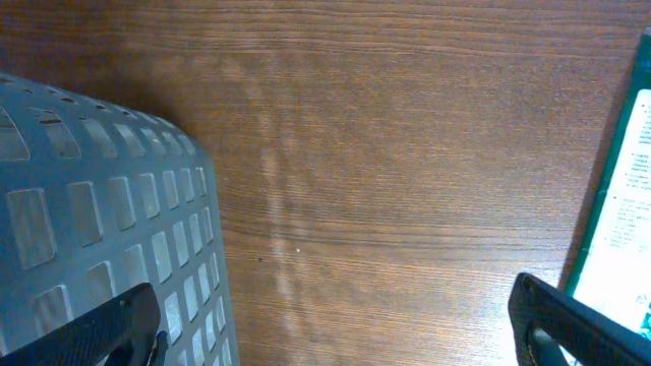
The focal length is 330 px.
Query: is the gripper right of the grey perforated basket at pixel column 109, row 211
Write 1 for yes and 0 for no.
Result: 1
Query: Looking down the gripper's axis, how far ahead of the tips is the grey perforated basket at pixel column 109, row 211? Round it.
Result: Roughly 6 centimeters.
